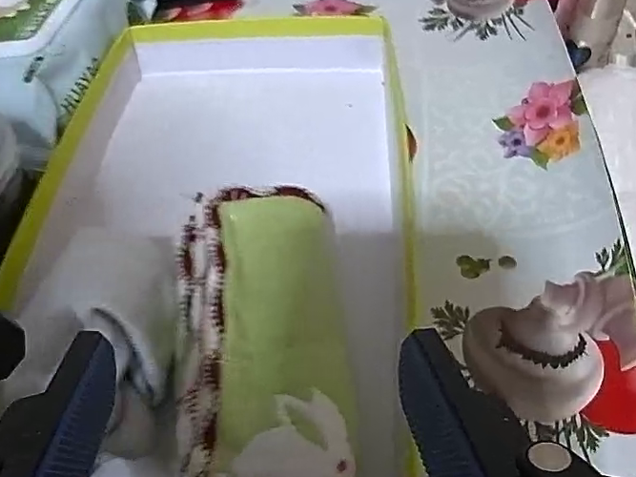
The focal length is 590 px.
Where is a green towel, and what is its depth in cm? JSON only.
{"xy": [267, 386], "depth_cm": 16.8}
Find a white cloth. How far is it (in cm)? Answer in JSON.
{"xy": [627, 98], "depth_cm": 47.2}
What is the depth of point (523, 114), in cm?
27.8
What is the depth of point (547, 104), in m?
0.268
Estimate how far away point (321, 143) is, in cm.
28.9
